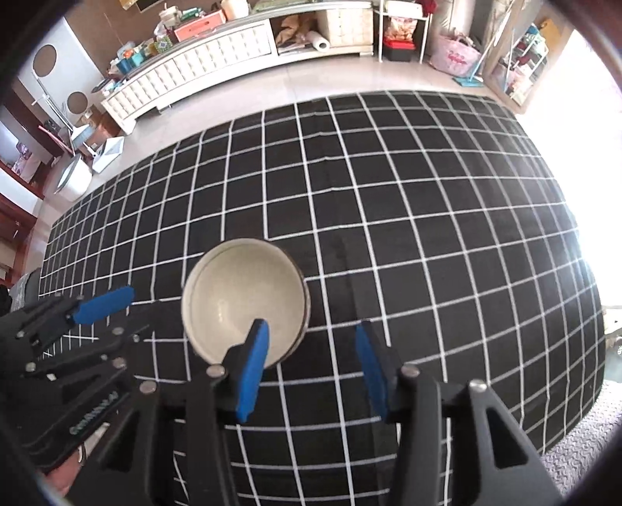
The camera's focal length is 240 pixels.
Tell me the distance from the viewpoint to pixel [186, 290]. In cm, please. 17.0 centimeters.
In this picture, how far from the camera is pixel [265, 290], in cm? I'd estimate 18.1 centimeters.
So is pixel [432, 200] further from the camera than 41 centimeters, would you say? no
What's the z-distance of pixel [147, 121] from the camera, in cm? 109.3 centimeters, roughly.
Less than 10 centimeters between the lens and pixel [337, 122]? no
